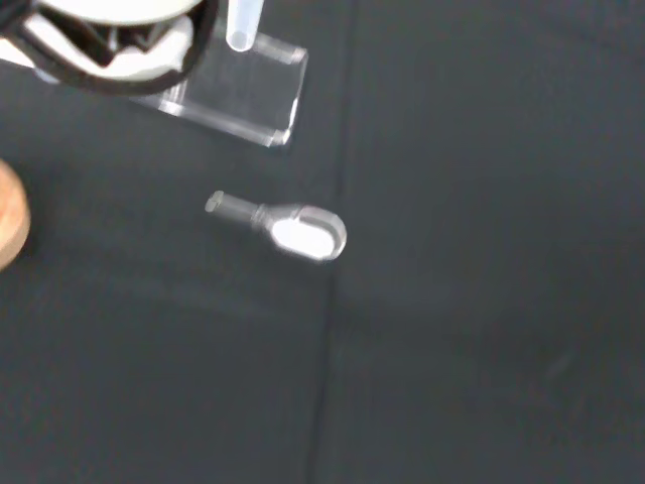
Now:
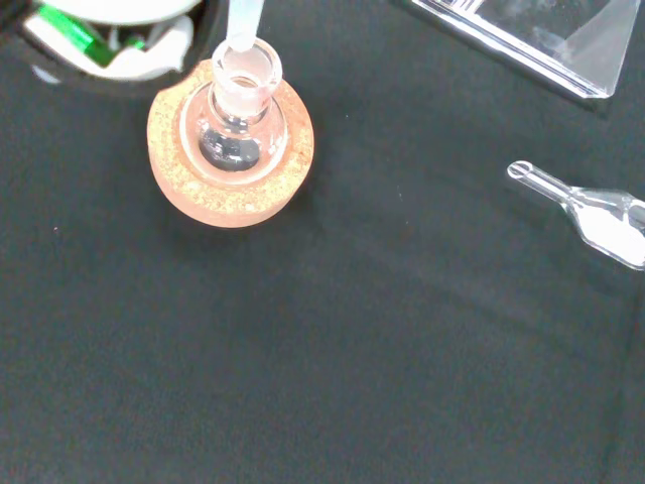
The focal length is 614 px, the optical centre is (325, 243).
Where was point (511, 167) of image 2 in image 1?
[209, 200]
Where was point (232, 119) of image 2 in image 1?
out of view
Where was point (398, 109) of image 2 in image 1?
[110, 171]
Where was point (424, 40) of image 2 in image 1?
[128, 117]
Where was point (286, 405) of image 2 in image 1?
[26, 416]
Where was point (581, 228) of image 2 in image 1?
[275, 237]
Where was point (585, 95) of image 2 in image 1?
[268, 143]
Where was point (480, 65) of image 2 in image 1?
[177, 130]
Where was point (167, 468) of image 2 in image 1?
out of view
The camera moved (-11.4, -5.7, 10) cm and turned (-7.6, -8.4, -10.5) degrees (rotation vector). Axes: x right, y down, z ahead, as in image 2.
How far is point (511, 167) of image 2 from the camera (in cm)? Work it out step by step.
Same point in image 1: (209, 200)
Lens distortion: small
Corrected for the turn = (209, 200) rotated by (7.6, 8.4, 10.5) degrees = (316, 106)
Parallax in x = 316 - 511 = -195 px
Pixels from centre = 316 - 325 = -9 px
Depth = (focal length · move right - pixels from centre · move ahead) / parallax = (614 · (-11.4) - (-9) · 10) / (-195) = (-6999.6 - (-90)) / (-195) = -6909.6 / (-195) = 35.4 cm
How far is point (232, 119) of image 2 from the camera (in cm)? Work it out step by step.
Same point in image 1: out of view, so can't triangulate
Estimated depth ≈ 27.0 cm
